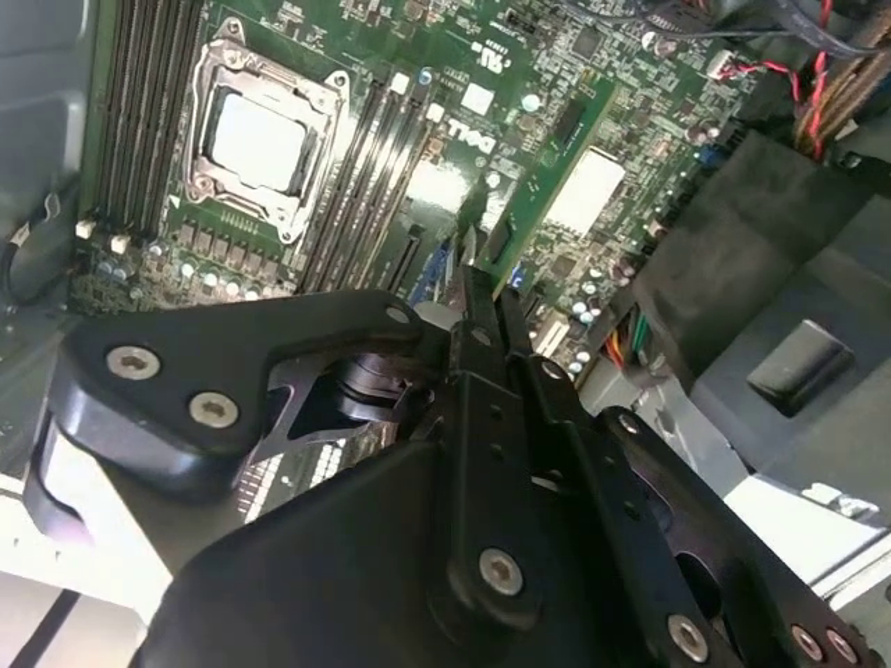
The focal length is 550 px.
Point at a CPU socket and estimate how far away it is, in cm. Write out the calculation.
Pixel: (265, 124)
Edge pixels: (192, 100), (331, 163)
Span in pixels = sqrt((331 - 192)**2 + (163 - 100)**2) = 153 px
Actual span ~ 7.6 cm
Distance = focal length * actual span / span in pixels = 550 * 7.6 / 153 = 27.3 cm
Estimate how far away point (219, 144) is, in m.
0.291
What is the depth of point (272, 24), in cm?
26.5
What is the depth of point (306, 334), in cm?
9.8
